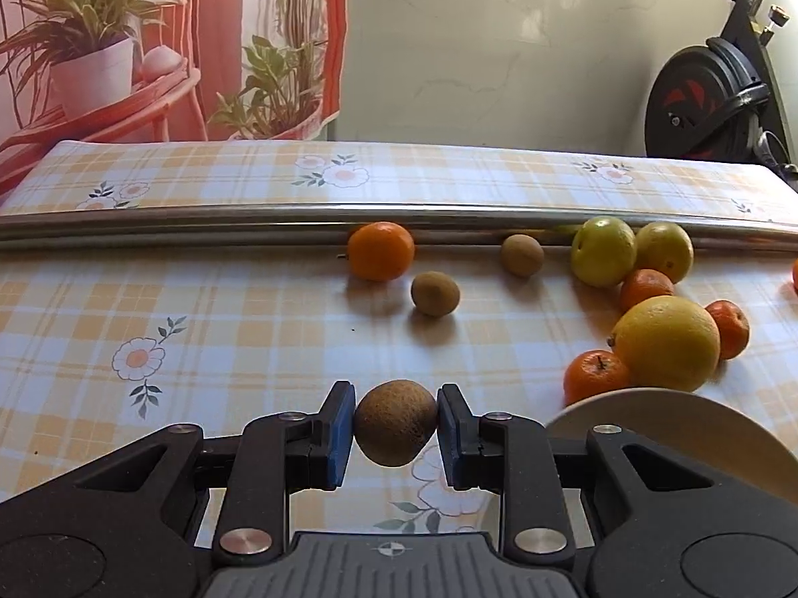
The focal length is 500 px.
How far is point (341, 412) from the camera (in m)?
0.12
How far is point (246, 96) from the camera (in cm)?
88.5
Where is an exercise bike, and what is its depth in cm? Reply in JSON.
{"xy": [716, 100], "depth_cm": 103.7}
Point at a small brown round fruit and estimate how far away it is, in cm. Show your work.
Position in the image: (396, 416)
Edge pixels: (367, 456), (420, 385)
Size in pixels = √((420 - 367)² + (456 - 385)²) = 89 px
True size ≈ 2.6 cm
Depth = focal length · true size / size in pixels = 500 · 2.6 / 89 = 14.6 cm
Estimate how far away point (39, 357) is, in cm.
23.6
